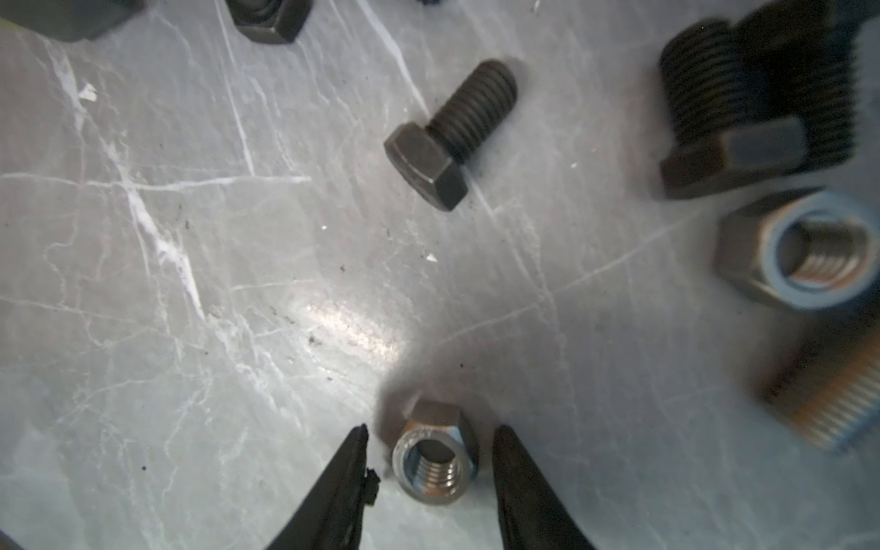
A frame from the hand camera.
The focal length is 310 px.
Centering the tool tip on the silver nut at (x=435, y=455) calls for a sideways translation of 0.003 meters to the right.
